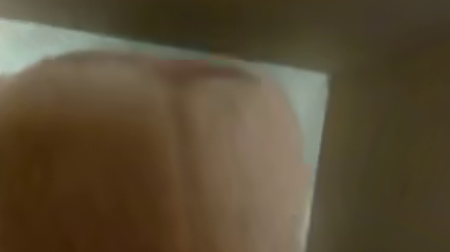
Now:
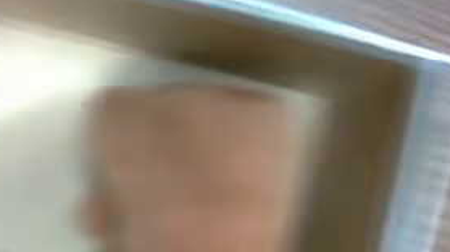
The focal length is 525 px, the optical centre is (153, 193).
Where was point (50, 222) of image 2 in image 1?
out of view
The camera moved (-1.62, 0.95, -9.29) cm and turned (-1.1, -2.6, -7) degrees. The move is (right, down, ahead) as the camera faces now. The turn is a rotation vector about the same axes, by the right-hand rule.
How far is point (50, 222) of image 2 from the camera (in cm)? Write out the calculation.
Same point in image 1: out of view, so can't triangulate
Estimated depth ≈ 25.2 cm
